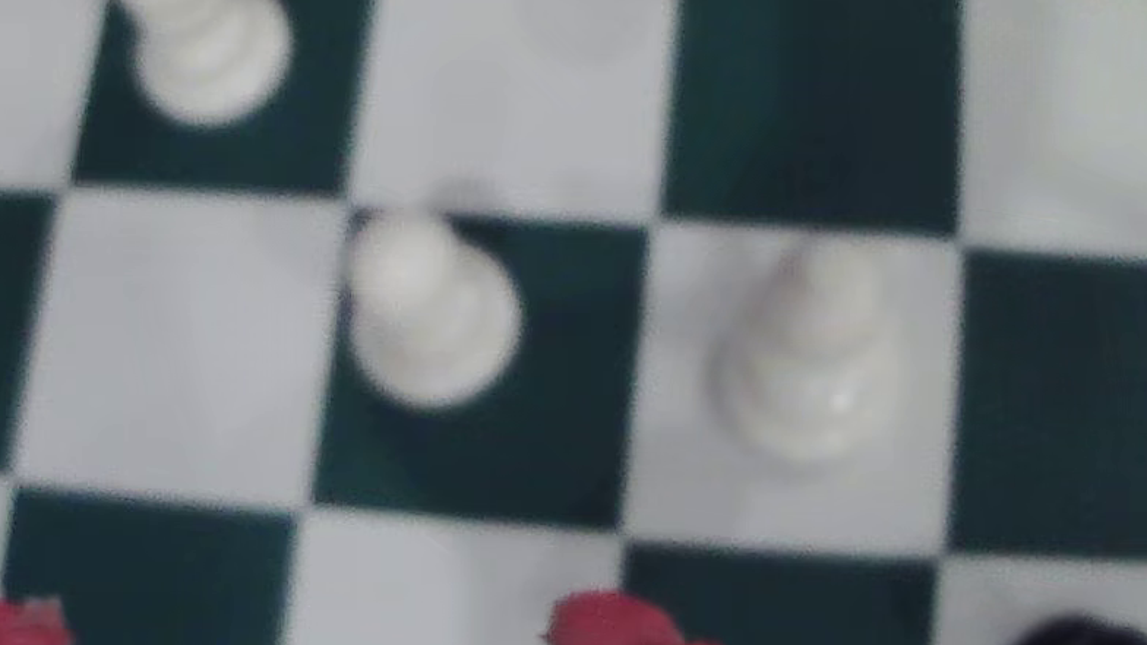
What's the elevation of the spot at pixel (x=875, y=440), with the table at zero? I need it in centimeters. Around 0.0 centimetres
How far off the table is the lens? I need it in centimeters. Around 20.6 centimetres
